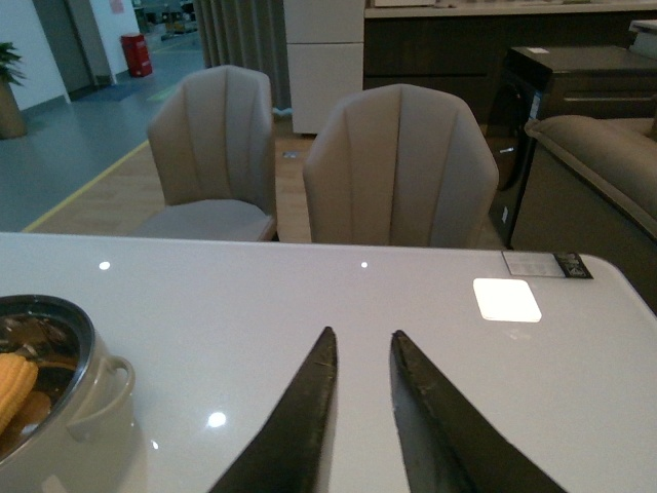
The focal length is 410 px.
[request] How much distance separates the camera from the pot @ column 72, row 431?
a: 21.3 cm b: 13.6 cm c: 8.7 cm d: 33.3 cm
[reply] d
[request] How much distance separates the camera from the surface at column 258, row 453?
a: 13.8 cm b: 6.5 cm c: 29.3 cm
[reply] b
[request] How much distance separates the camera from the surface at column 217, row 134?
a: 75.3 cm b: 140.0 cm
[reply] b
[request] How much distance separates the camera from the surface at column 97, row 420?
a: 20.2 cm b: 33.9 cm
[reply] b
